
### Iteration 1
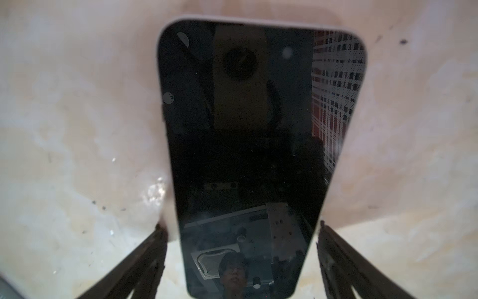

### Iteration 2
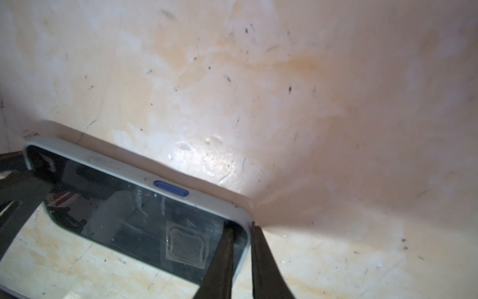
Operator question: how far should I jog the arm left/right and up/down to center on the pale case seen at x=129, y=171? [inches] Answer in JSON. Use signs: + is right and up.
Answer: {"right_in": -2.6, "up_in": 1.2}

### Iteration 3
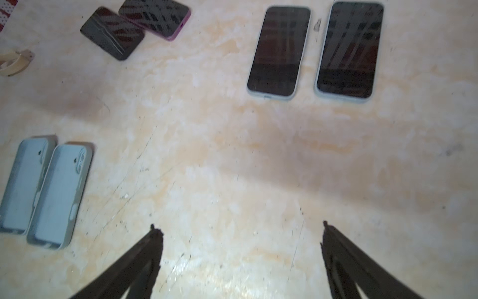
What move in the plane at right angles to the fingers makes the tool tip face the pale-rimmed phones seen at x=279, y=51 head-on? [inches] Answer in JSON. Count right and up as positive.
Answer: {"right_in": 2.4, "up_in": 3.6}

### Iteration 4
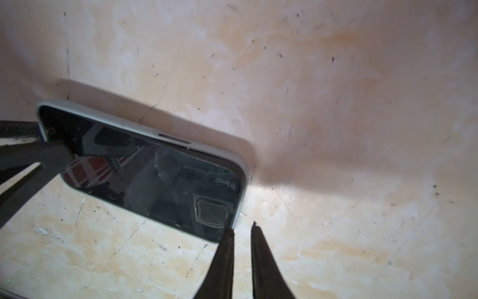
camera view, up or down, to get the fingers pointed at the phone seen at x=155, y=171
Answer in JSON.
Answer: {"answer": "up"}

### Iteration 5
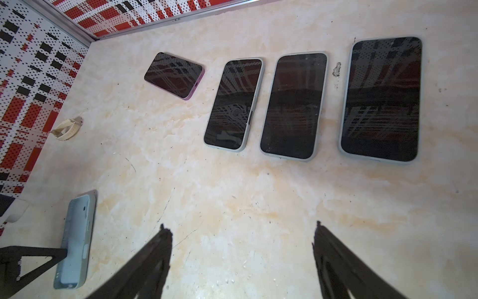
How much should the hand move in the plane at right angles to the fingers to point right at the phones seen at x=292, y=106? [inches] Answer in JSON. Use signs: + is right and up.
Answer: {"right_in": 2.8, "up_in": 1.2}

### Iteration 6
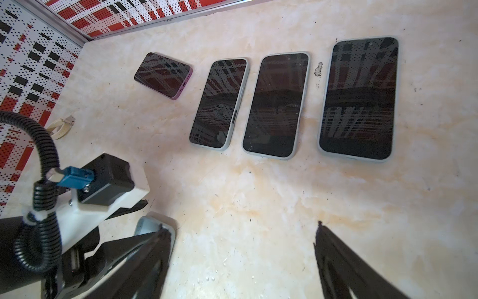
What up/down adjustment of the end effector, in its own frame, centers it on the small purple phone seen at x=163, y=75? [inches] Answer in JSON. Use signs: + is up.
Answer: {"up_in": 2.1}
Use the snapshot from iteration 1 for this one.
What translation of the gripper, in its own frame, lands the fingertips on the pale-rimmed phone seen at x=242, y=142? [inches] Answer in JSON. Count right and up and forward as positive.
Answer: {"right_in": 0.1, "up_in": 2.2, "forward_in": 0.3}
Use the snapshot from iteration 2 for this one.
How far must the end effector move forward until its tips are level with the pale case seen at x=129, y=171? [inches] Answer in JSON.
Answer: {"answer_in": 0.8}
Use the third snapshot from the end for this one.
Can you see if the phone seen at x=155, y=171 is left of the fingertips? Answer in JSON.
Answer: {"answer": true}
